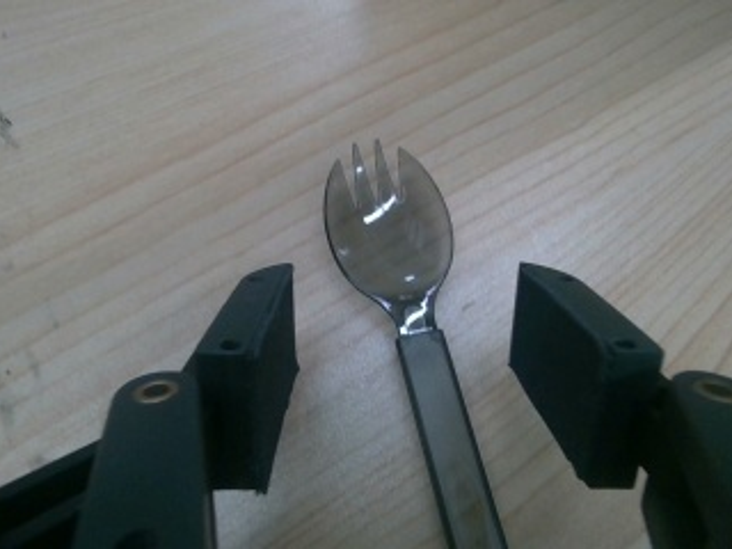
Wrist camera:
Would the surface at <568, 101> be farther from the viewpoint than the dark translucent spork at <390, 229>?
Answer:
Yes.
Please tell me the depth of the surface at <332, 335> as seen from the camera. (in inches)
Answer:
4.9
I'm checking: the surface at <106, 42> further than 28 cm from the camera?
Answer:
No.
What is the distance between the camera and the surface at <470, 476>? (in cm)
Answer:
10.4
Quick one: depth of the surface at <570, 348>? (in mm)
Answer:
78
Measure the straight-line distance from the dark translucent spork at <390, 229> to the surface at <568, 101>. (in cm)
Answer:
7.6
